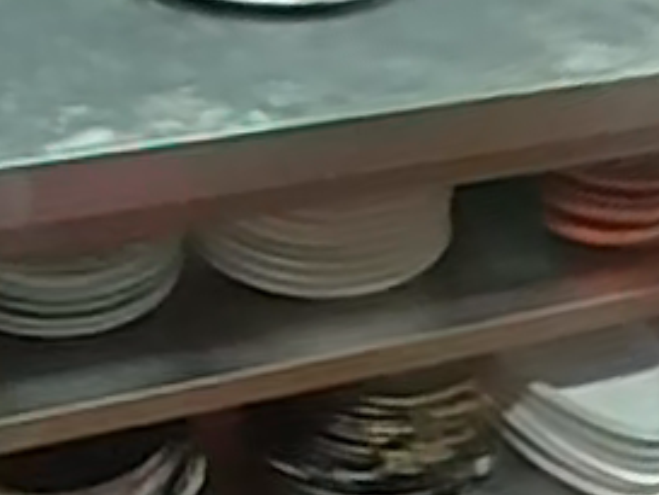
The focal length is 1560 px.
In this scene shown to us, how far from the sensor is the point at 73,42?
141.7 centimetres

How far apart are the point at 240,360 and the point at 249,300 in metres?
0.063

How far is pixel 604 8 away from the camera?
4.844ft

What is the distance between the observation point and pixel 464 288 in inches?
63.40

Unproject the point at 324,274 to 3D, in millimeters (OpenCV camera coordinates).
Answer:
(-5, 25, 1527)

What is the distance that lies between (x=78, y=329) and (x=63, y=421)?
0.095 metres

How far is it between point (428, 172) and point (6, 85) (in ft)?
1.220

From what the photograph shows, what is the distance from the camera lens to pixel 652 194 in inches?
63.86

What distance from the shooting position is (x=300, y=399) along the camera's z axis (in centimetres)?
154.0

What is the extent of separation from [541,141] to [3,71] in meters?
0.479

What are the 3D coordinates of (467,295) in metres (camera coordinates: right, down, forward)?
(0.140, 0.049, 1.590)

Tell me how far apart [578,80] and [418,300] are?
0.298 metres

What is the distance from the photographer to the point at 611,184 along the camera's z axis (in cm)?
158.8

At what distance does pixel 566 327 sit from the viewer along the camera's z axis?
64.24 inches

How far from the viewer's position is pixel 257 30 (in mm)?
1410

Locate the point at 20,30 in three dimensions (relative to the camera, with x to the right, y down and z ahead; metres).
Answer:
(-0.285, -0.201, 1.434)

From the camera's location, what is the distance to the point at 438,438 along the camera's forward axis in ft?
5.175
